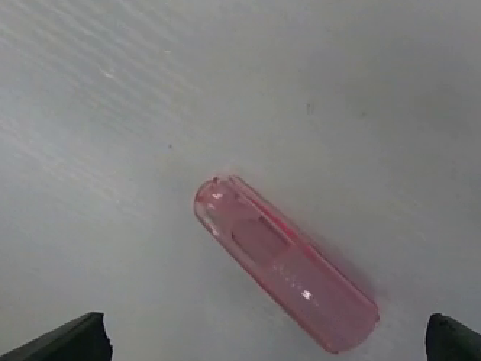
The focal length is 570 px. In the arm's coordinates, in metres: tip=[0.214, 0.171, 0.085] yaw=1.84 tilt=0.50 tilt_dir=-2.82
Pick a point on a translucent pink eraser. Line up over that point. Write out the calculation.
Translucent pink eraser: pixel (257, 235)
Spot straight below the gripper: (278, 241)
Error right in the image ≈ -0.008 m
Error up in the image ≈ 0.002 m
Image right, in the arm's axes = (cos(yaw), sin(yaw)) = (cos(1.84), sin(1.84)) = (-0.266, 0.964)
Image up, in the arm's axes = (-sin(yaw), cos(yaw)) = (-0.964, -0.266)
Move = error right · image right + error up · image up = -0.008 · (-0.266, 0.964) + 0.002 · (-0.964, -0.266) = (0.000, -0.008) m
New position = tip + move = (0.214, 0.171) + (0.000, -0.008) = (0.214, 0.163) m
Length of the move = √(0.000² + (-0.008)²) = 0.008 m
Already lined up (within 0.02 m)? 0.008 < 0.02, so yes
